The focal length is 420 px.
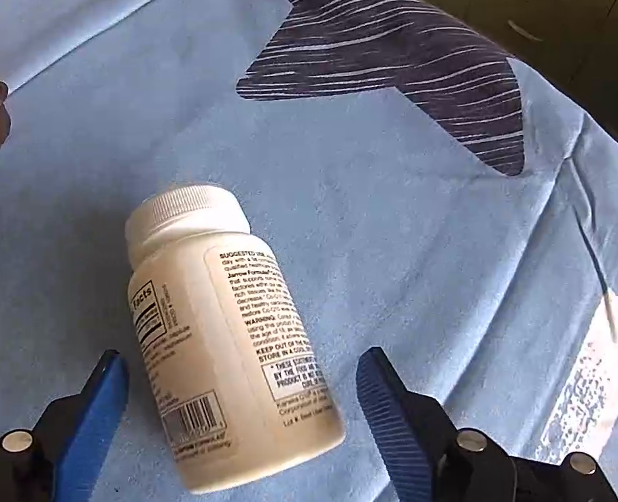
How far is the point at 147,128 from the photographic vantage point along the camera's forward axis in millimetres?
178

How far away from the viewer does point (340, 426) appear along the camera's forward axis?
0.096 metres

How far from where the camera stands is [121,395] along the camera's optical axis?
103 millimetres

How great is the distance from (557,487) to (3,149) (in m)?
0.248

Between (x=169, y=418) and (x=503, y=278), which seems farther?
(x=503, y=278)

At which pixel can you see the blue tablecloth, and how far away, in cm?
(376,249), 16.4 cm

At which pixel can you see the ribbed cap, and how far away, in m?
[188, 208], 0.115 m

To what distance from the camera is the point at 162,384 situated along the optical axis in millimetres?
96

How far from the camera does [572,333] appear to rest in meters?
0.157

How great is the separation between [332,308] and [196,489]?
0.268ft

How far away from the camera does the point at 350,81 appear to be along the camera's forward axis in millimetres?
203

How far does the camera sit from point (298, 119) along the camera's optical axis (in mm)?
189

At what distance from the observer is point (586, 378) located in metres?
0.150

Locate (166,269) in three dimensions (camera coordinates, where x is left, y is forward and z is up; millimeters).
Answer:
(37, 105, -5)

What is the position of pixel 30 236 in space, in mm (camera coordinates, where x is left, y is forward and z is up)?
(115, 147, 6)

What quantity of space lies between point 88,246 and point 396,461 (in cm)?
13.3

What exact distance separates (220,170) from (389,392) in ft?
0.378

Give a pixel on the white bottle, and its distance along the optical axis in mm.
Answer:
(230,343), 96 mm

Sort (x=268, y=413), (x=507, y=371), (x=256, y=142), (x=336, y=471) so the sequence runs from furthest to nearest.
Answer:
(x=256, y=142), (x=507, y=371), (x=336, y=471), (x=268, y=413)

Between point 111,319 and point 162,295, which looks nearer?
point 162,295
